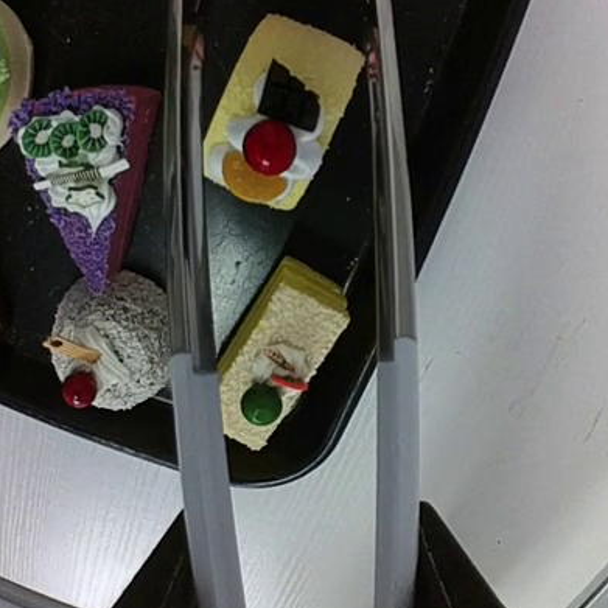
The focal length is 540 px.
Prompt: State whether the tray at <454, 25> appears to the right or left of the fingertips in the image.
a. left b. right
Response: b.

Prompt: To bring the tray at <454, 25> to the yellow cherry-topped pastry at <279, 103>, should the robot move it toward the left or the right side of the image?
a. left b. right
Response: a.

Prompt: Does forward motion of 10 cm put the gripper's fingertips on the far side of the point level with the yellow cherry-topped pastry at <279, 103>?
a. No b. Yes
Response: b.

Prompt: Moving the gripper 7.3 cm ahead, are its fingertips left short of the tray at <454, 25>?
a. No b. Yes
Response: b.

